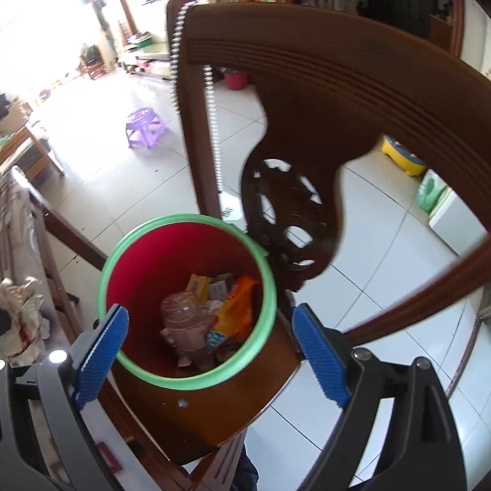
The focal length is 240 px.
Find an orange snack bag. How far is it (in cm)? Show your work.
Position in the image: (235, 316)
Edges: (228, 338), (251, 278)
Span in pixels = √((251 − 228)² + (338 − 278)²) = 64 px
Real span ≈ 9.6 cm
Distance from the camera = focal length × real span ÷ span in pixels = 240 × 9.6 ÷ 64 = 36.0 cm
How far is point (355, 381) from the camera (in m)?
0.057
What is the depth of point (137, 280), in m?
0.384
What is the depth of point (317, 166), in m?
0.196
